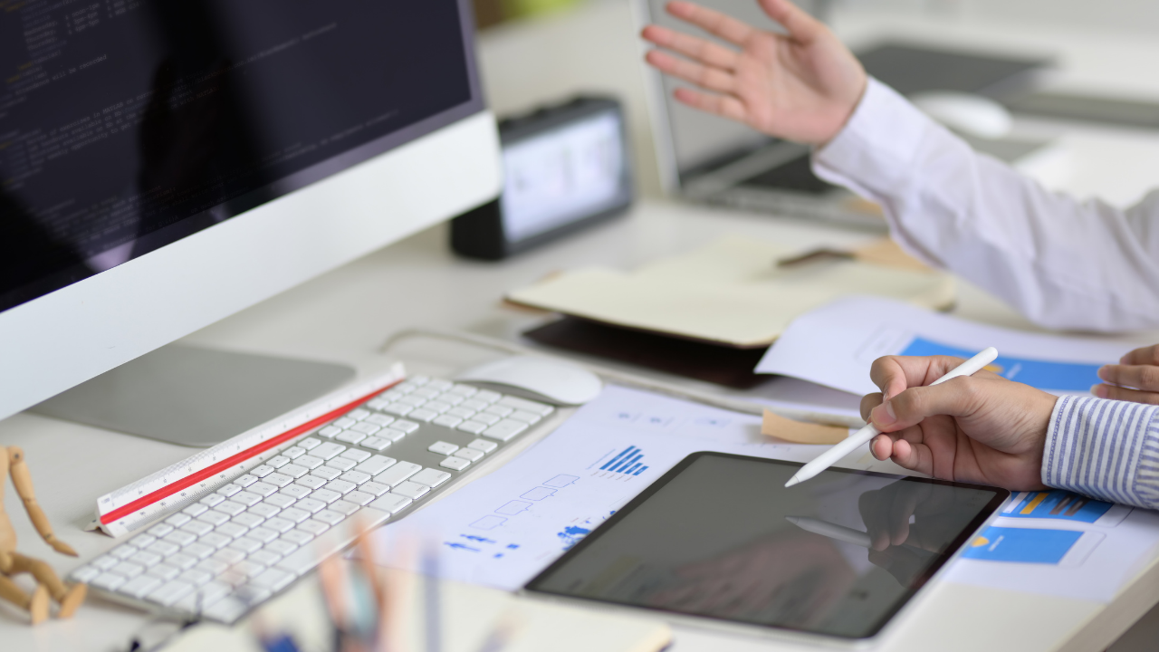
**Question:** Say the depth of the graphics tablet at (773, 547). Answer in millimeters. Leave out the unit.
**Answer:** 928

**Question:** How far does the computer mouse at (537, 379) lie from the point of view of this shot? Answer in millimeters. Leave out the unit.
**Answer:** 1131

**Question:** Depth check: is the scale ruler at (226, 461) in front of the printed chart document at (926, 330) from the camera's point of view?
**Answer:** yep

**Question:** What's the camera's distance to the monitor stand at (194, 393)? Answer in millimeters. Leave out the unit.
**Answer:** 1153

